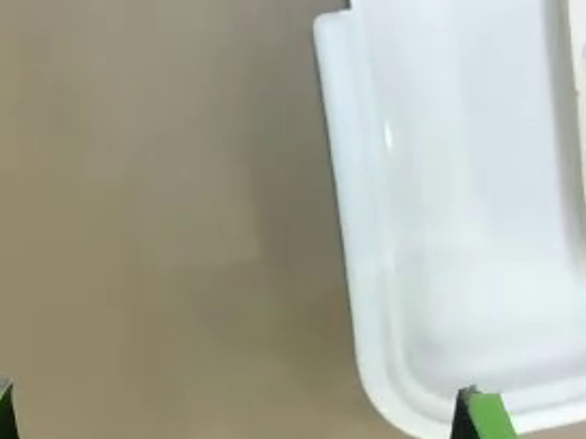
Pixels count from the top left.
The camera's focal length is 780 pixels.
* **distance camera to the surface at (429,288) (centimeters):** 32.2
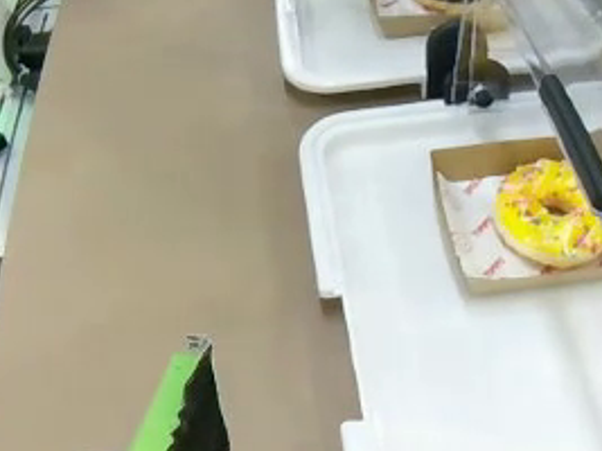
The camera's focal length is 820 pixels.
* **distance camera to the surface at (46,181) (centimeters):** 69.8
